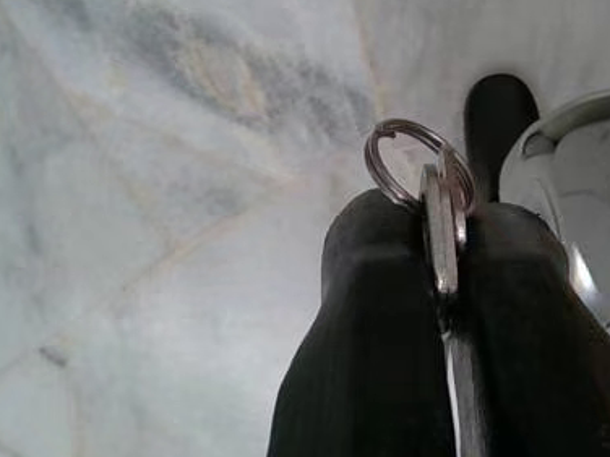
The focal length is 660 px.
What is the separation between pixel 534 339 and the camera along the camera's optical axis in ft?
0.209

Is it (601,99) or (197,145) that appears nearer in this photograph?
(601,99)

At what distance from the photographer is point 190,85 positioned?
65.9 cm

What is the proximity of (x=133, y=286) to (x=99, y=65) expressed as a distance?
22.5 centimetres

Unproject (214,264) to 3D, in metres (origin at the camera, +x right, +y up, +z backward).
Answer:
(-0.088, -0.036, -0.686)

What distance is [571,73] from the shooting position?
0.575 metres

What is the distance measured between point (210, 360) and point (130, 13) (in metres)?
0.356

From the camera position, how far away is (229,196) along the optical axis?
670 millimetres

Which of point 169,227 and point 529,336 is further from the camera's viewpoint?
point 169,227

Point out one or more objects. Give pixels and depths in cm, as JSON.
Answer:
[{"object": "silver key", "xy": [437, 200], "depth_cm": 8.3}]

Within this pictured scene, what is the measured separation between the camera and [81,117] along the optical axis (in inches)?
27.24

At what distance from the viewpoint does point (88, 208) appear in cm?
70.8

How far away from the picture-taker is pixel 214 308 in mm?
694

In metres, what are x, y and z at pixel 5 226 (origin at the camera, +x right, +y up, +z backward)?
(-0.309, 0.004, -0.734)

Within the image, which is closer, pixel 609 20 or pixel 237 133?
pixel 609 20

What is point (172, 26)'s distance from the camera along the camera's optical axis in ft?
2.141

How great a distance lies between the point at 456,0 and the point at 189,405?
19.25 inches

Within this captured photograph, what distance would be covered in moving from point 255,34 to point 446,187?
1.911ft
